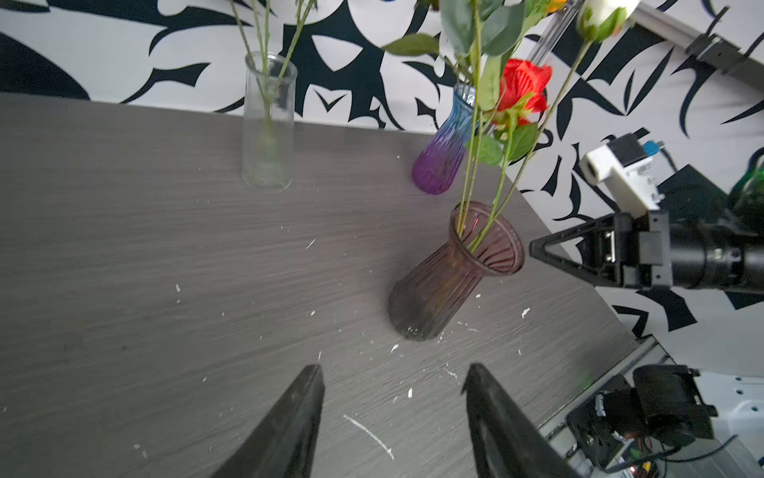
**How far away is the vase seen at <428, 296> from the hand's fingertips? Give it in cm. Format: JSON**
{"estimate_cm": 28.3}

